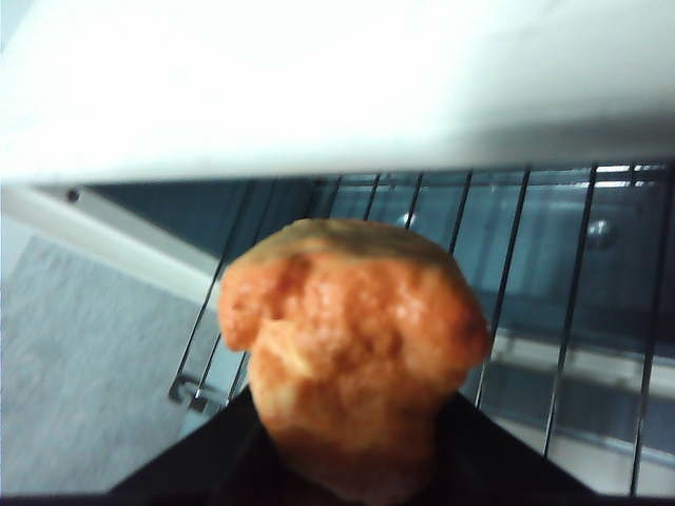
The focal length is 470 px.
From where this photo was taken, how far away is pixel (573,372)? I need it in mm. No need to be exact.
~210 millimetres.

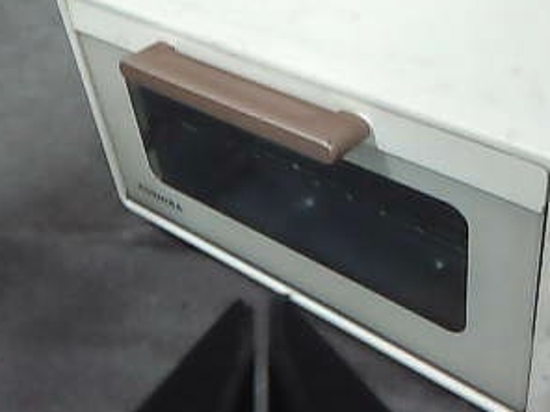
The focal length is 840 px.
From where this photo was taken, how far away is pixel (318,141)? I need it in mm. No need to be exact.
~356 millimetres.

